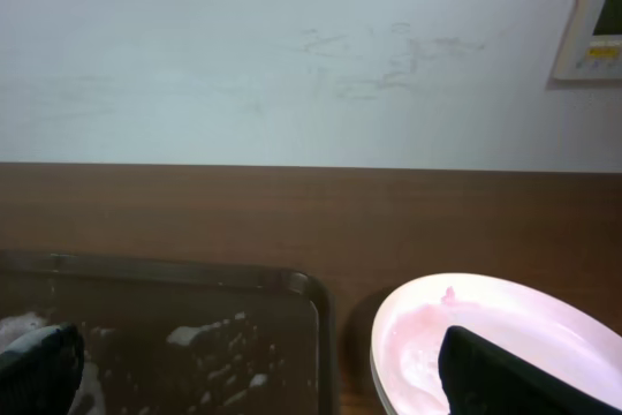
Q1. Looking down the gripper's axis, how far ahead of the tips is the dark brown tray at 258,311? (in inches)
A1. 7.7

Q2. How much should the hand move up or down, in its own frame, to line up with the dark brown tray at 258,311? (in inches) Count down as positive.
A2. 6.1

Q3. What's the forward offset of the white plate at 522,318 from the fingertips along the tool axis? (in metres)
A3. 0.172

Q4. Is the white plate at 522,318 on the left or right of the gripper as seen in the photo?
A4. right

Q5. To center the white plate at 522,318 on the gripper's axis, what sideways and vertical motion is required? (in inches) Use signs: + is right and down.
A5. 8.6, 5.6

